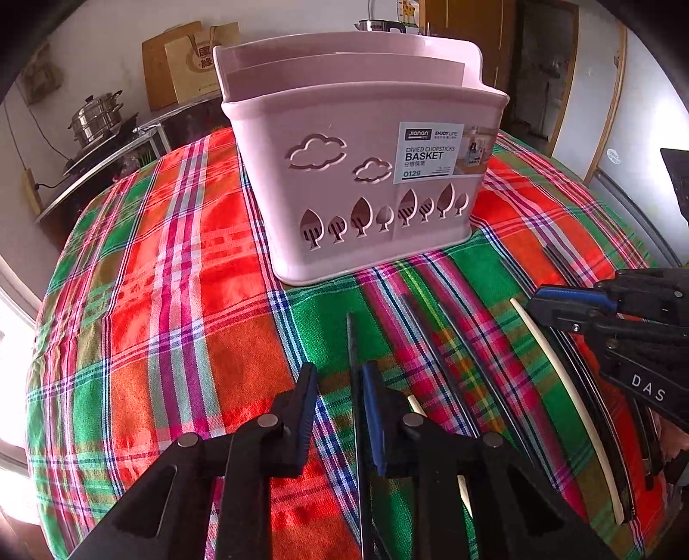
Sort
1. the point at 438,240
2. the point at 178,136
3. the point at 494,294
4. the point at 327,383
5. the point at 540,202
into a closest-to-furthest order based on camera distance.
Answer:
1. the point at 327,383
2. the point at 494,294
3. the point at 438,240
4. the point at 540,202
5. the point at 178,136

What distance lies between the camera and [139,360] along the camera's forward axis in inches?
5.04

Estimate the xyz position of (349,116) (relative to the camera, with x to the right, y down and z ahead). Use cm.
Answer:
(0.3, -7.4, 8.7)

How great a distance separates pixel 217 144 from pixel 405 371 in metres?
0.389

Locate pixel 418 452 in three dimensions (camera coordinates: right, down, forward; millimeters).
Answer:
(22, 42, 63)

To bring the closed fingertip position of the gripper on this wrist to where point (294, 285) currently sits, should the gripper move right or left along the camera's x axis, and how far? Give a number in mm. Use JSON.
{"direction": "left", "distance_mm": 27}

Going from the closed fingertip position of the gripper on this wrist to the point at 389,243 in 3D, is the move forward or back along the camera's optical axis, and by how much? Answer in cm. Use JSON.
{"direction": "forward", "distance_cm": 2.8}

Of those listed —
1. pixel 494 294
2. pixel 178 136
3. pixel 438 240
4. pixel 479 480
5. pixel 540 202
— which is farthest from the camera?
pixel 178 136

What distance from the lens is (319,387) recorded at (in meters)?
0.122

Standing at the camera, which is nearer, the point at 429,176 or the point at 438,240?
the point at 429,176

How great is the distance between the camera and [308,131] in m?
0.089

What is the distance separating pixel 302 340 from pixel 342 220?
0.066 meters

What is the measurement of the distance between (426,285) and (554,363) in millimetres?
96

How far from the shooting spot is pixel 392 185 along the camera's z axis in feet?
0.408

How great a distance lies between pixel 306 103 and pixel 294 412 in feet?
0.367

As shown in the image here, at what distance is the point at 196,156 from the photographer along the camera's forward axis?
294mm

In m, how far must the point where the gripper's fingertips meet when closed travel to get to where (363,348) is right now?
0.016

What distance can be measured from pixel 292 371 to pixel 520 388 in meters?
0.122

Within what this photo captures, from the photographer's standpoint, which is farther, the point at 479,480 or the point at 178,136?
the point at 178,136

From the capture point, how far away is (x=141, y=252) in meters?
0.185

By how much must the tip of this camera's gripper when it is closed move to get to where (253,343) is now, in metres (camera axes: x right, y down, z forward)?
(-0.047, -0.012, 0.004)

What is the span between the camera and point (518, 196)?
0.207 m

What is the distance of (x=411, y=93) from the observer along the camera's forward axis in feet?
0.270

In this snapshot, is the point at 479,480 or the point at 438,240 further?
the point at 438,240

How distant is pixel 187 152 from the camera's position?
0.310m

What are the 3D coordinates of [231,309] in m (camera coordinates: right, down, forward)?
(-0.064, 0.005, 0.146)
